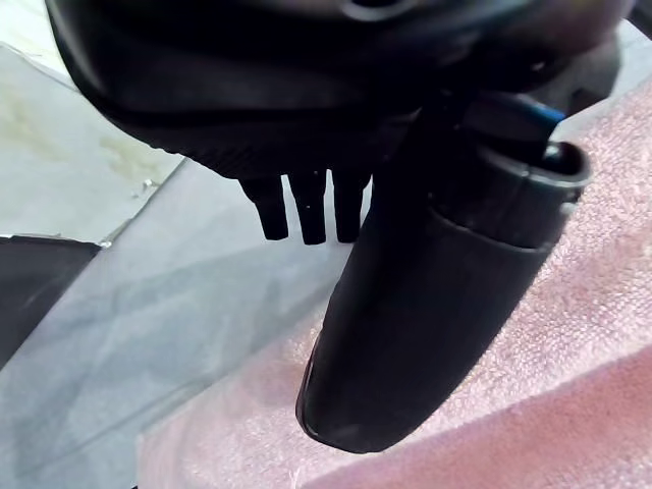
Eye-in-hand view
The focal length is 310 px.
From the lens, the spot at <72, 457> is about 351 millimeters away.
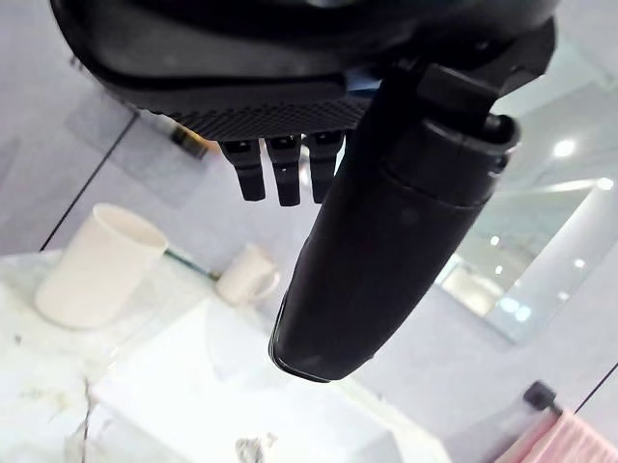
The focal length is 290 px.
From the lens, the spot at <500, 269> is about 728 millimeters away.
